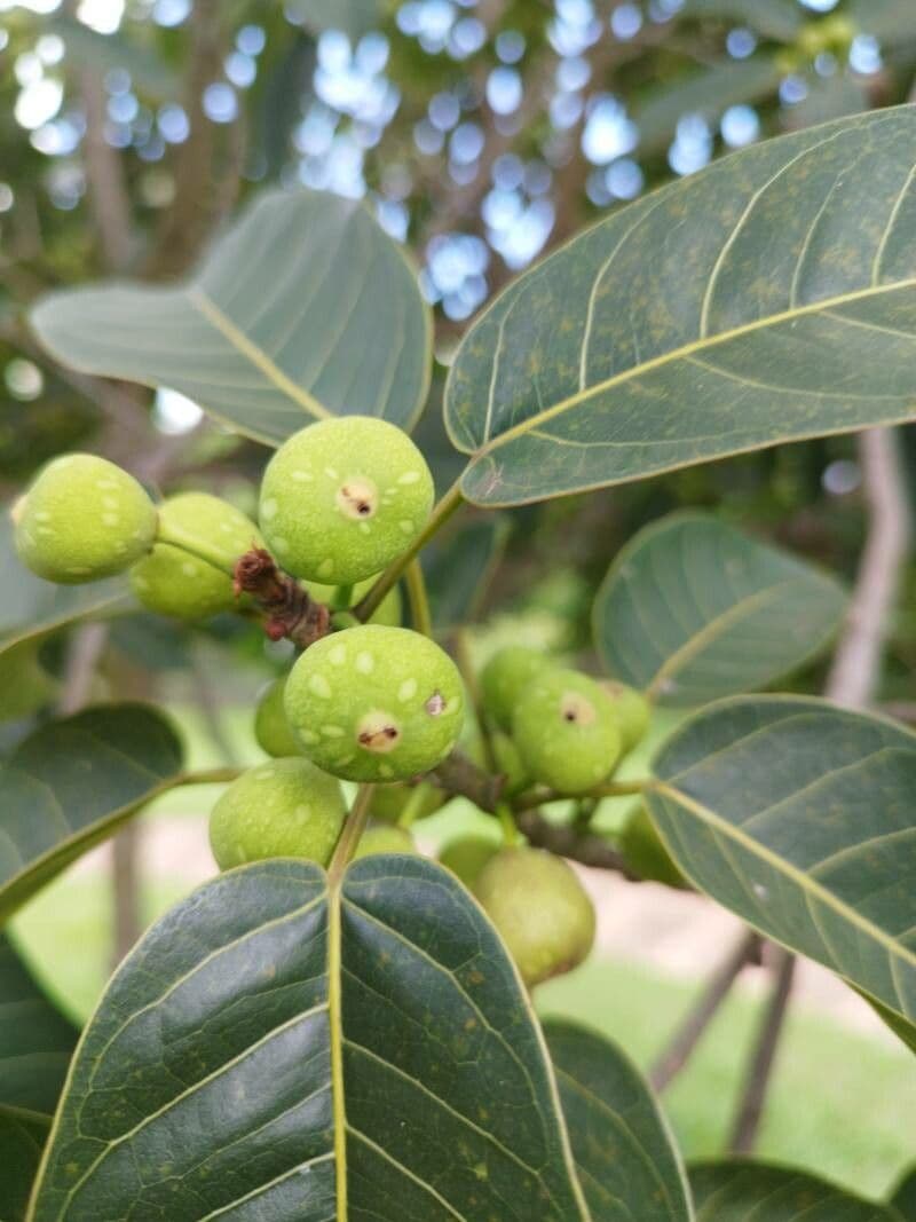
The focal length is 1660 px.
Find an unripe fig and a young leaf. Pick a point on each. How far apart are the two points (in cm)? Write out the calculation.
Unripe fig: pixel (345, 498), depth ≈ 16.1 cm
Young leaf: pixel (267, 323), depth ≈ 23.2 cm
Offset in the image plane ≈ 3.3 cm
Depth offset = 23.2 − 16.1 = 7.1 cm
Distance = √(offset in the image plane² + depth offset²) = √(3.3² + 7.1²) = 7.8 cm
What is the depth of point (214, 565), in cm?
17.6
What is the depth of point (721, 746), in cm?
19.6
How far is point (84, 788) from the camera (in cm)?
20.1
